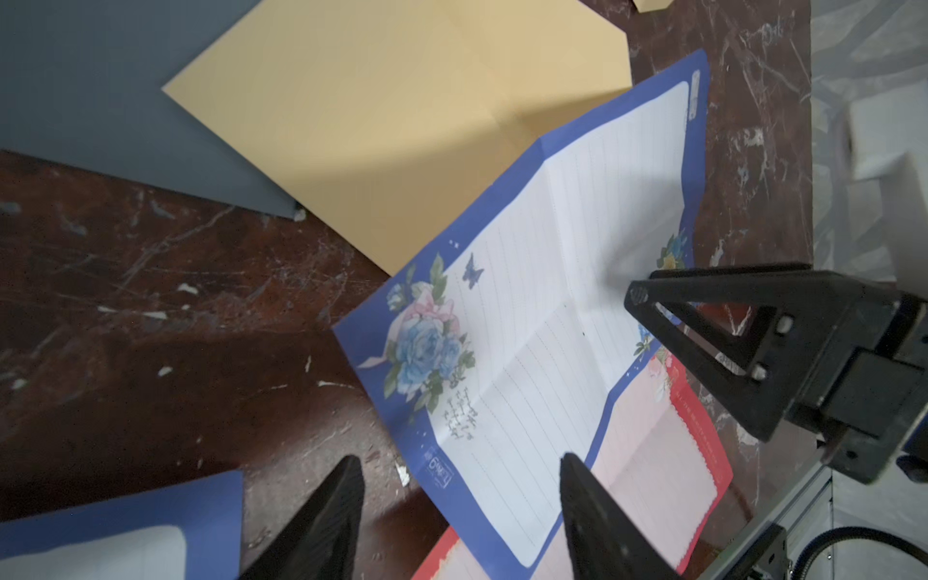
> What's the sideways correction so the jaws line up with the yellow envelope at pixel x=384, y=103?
left by 0.033 m
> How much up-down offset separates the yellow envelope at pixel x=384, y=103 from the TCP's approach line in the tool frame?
up by 0.091 m
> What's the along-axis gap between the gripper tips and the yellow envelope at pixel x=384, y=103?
about 0.097 m
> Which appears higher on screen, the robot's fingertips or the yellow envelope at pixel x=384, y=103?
the yellow envelope at pixel x=384, y=103
